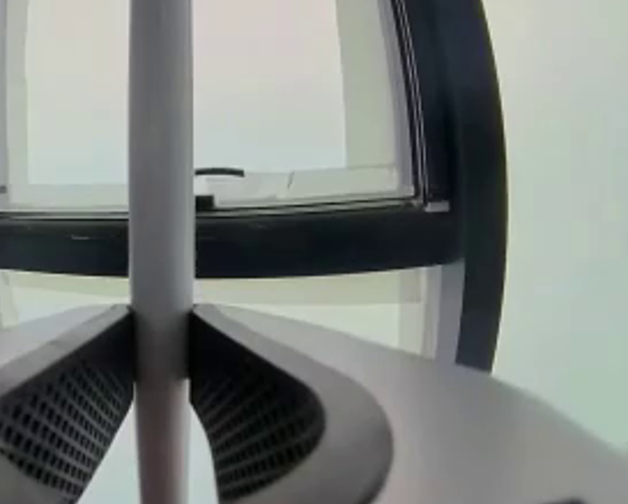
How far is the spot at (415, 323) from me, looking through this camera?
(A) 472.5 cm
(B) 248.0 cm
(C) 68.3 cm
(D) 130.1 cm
(C) 68.3 cm

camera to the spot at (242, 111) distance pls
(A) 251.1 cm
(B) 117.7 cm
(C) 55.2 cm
(C) 55.2 cm

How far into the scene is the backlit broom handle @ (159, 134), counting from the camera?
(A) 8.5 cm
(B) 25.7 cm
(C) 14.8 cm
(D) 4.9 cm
(A) 8.5 cm

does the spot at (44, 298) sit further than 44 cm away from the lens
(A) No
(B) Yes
(B) Yes

